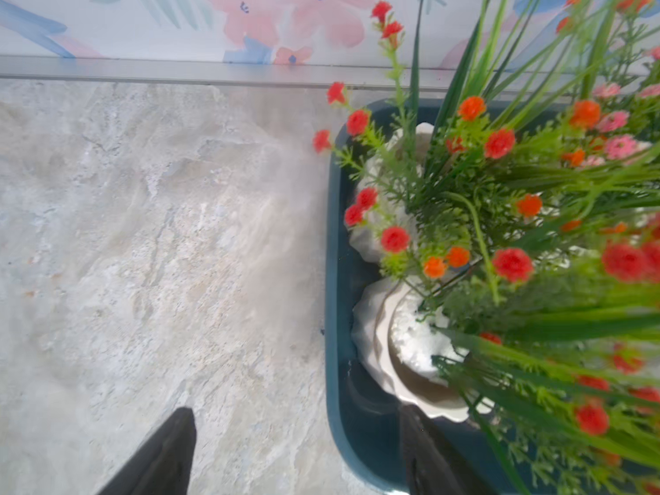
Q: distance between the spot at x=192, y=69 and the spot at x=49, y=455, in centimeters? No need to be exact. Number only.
35
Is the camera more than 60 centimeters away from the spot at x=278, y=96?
no
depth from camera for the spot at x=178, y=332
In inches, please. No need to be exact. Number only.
10
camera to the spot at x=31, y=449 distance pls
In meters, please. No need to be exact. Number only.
0.21
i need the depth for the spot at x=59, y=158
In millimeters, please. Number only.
254
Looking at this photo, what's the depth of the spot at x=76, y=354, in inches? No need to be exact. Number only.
9
